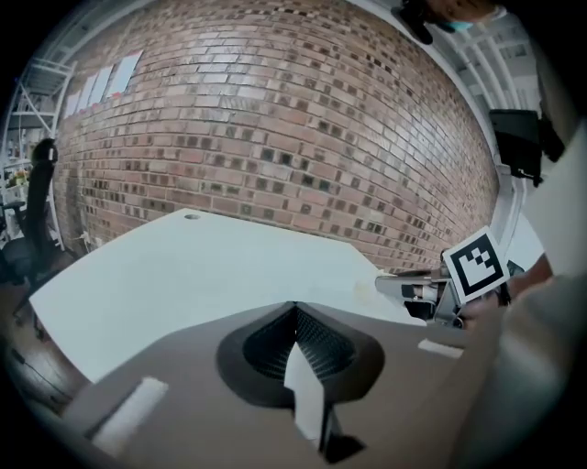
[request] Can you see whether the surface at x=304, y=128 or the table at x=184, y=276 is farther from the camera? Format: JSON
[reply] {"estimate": "surface at x=304, y=128"}
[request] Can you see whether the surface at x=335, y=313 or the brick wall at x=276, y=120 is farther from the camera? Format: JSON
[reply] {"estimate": "brick wall at x=276, y=120"}
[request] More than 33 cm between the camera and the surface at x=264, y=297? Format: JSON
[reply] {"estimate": false}
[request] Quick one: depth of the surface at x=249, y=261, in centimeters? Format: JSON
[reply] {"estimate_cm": 31}
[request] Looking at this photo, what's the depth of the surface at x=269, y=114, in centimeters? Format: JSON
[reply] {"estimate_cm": 44}
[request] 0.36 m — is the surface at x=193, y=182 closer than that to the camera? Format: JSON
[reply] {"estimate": false}
